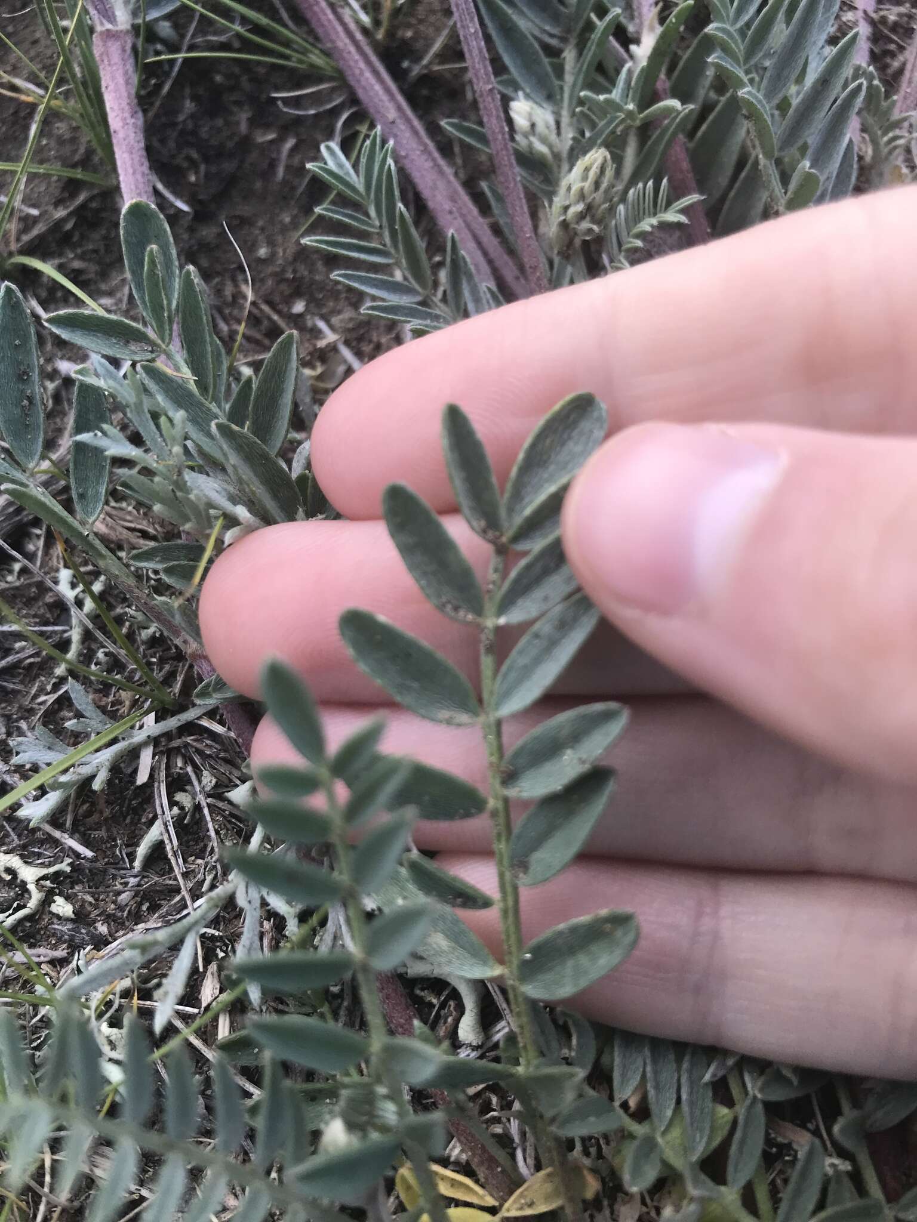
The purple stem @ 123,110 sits 8.1 inches from the camera.
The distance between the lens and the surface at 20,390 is 7.0 inches.
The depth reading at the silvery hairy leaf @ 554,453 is 5.9 inches.
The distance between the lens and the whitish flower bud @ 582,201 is 7.5 inches.
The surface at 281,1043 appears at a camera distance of 5.1 inches.
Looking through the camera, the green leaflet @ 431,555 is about 5.8 inches away.
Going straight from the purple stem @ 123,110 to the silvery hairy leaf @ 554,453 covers 3.9 inches.
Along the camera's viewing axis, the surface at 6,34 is 9.5 inches out.
